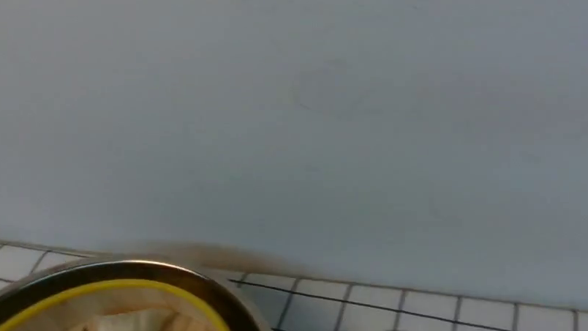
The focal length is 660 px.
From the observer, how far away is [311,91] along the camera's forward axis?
43.8cm

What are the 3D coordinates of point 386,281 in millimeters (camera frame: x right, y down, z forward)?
(80, 100, 564)

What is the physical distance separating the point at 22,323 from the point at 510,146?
0.383m

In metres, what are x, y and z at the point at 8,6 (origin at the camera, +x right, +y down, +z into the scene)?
(-0.185, -0.103, 0.460)

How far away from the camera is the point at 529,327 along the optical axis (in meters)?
0.536

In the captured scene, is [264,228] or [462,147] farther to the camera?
[264,228]

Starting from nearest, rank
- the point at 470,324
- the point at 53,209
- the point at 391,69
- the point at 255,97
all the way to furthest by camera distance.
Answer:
the point at 391,69 < the point at 255,97 < the point at 470,324 < the point at 53,209

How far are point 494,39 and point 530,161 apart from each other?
0.318ft

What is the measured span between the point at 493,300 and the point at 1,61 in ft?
1.399

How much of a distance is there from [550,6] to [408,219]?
0.662ft

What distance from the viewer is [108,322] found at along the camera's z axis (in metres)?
0.517

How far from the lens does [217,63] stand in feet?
1.453

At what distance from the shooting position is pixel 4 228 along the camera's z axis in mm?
676

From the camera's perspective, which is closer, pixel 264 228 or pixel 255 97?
pixel 255 97

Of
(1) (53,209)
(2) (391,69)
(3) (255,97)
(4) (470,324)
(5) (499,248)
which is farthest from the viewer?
(1) (53,209)

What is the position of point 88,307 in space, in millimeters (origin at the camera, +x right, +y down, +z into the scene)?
(-159, 111, 528)

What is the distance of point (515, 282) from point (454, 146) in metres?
0.152

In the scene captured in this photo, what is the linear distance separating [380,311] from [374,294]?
0.018m

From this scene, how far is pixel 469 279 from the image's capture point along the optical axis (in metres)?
0.530

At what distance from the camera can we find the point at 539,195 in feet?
1.459

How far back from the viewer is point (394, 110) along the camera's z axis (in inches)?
16.86

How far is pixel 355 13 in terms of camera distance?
0.385 m

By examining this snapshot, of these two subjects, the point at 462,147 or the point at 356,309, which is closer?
the point at 462,147
